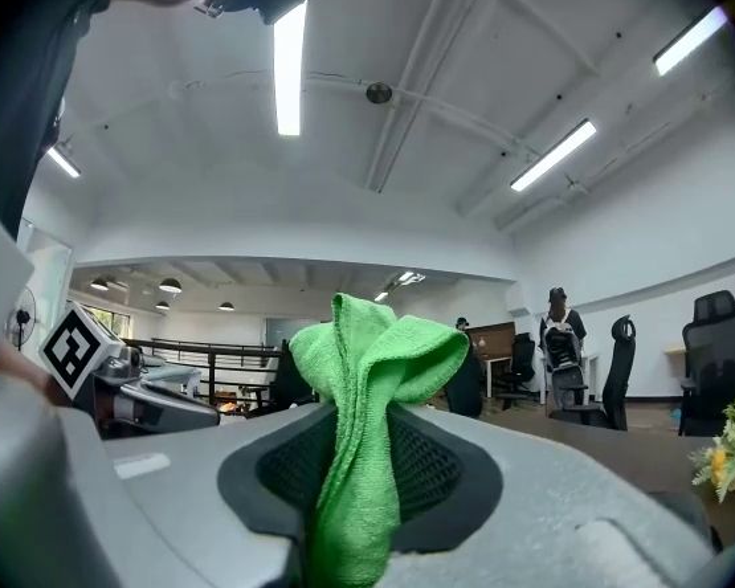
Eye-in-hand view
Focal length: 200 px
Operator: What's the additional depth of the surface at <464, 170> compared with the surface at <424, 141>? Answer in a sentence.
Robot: It's 0.37 metres farther away.
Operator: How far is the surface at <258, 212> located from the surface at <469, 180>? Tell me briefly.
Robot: Estimated: 3.06 metres.
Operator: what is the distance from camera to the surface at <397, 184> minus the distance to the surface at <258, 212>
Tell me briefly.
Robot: 0.50 metres, approximately.
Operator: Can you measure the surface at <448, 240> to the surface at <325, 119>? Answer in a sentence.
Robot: I'd say 2.36 metres.
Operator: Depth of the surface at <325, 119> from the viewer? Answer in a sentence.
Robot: It's 1.89 metres away.
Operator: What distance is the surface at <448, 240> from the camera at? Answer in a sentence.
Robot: The camera is 2.99 metres from the surface at <448, 240>.
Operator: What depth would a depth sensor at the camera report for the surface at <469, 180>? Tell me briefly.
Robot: 2.67 metres.
